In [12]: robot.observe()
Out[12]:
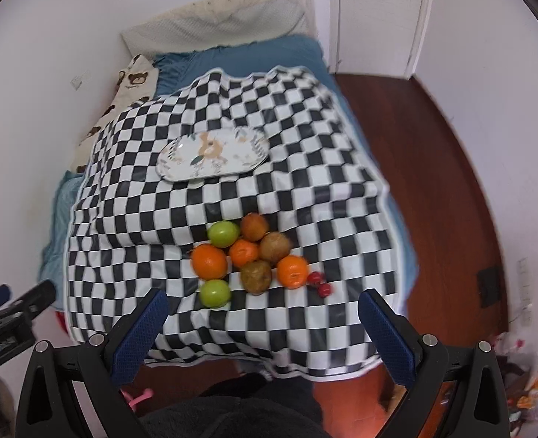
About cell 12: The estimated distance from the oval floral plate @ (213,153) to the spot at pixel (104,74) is 1.430 m.
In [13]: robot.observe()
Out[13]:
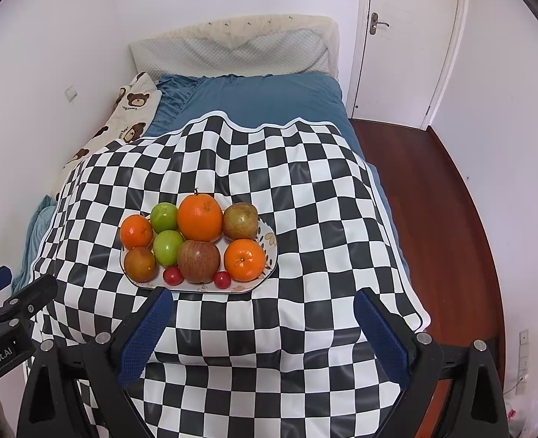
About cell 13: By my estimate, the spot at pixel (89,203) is 0.349 m from the camera.
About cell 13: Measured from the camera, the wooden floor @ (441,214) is 1.257 m away.
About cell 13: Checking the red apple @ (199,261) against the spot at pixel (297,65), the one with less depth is the red apple @ (199,261).
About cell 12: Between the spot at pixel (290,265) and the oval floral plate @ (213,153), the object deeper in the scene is the oval floral plate @ (213,153).
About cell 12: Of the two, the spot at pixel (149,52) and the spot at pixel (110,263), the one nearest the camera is the spot at pixel (110,263).
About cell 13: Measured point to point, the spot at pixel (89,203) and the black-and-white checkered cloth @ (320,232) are 0.436 m apart.
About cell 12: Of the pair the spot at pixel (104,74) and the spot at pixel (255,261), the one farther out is the spot at pixel (104,74).
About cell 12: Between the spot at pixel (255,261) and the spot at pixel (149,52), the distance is 1.904 m.
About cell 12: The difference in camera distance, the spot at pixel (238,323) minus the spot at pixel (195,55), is -0.961 m.
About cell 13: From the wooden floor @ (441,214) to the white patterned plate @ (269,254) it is 1.506 m.
